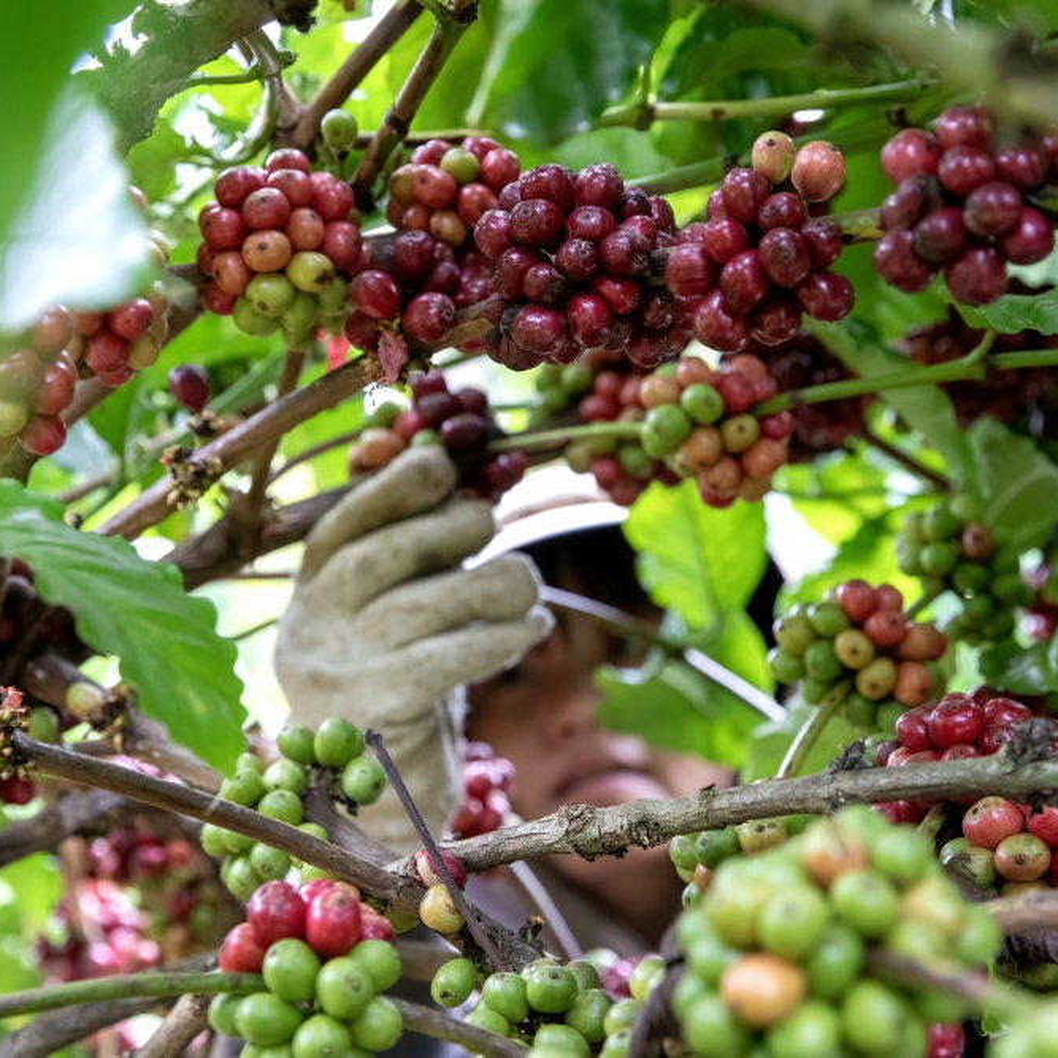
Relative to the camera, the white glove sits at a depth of 78.3 cm.
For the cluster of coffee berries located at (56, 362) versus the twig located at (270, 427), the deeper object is the twig.
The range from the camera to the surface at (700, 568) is 97.5 cm.
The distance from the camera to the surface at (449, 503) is 79.6 cm.
